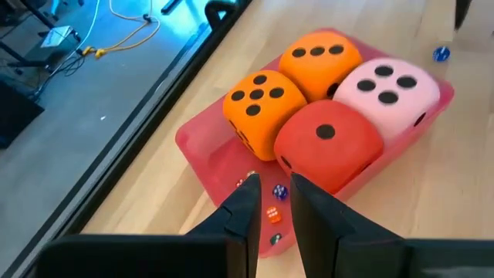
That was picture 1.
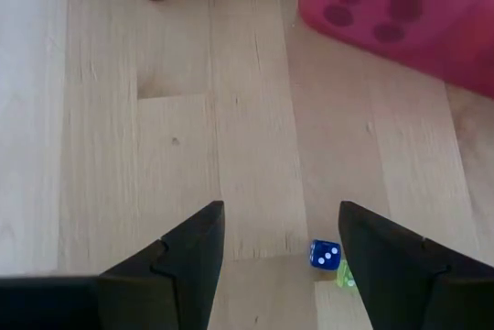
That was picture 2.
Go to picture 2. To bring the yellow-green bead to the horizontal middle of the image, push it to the left.
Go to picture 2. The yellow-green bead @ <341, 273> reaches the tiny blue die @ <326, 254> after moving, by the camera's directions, 0.9 cm left, 1.1 cm up and 0.4 cm back.
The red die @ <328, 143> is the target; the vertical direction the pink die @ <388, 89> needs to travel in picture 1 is down.
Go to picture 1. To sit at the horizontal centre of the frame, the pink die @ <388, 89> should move left.
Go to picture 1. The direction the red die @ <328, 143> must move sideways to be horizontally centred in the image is left.
